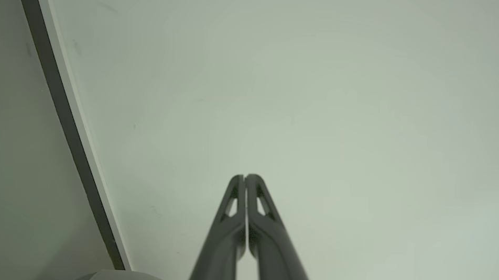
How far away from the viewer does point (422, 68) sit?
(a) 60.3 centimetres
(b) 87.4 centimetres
(a) 60.3 centimetres
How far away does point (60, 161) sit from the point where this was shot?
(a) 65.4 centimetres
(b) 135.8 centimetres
(a) 65.4 centimetres
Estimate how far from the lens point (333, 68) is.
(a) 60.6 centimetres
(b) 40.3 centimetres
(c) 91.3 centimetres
(a) 60.6 centimetres
